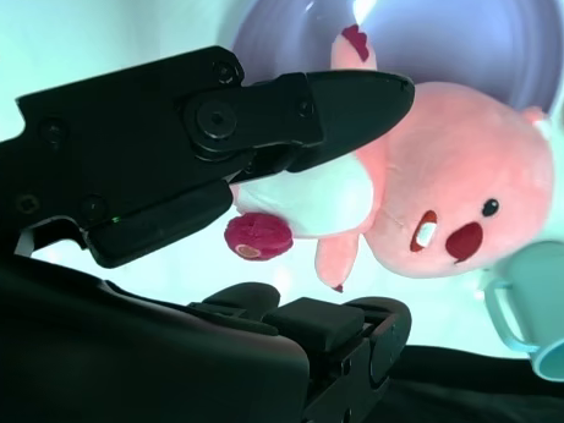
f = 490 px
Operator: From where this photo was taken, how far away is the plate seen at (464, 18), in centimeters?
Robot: Approximately 26.5 cm
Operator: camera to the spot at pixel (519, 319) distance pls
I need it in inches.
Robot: Approximately 14.1 in
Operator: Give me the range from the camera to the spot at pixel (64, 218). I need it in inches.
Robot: Approximately 3.0 in
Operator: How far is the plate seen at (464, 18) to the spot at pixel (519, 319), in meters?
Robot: Approximately 0.228 m
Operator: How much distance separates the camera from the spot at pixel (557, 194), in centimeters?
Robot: Approximately 35.3 cm
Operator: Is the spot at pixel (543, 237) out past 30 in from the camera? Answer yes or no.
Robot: No
